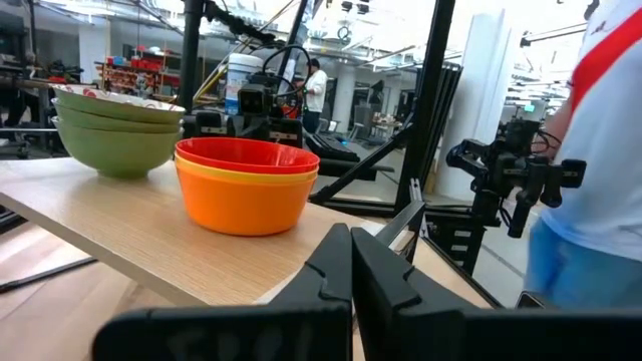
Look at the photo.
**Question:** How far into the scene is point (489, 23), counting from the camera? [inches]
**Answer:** 153.3 in

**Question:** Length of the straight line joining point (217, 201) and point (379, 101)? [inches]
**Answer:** 184.4 in

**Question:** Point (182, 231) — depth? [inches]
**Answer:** 10.4 in

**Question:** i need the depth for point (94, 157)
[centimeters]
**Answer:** 33.4 cm

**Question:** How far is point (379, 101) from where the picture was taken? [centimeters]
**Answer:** 468.9 cm

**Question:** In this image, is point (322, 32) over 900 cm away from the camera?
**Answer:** no

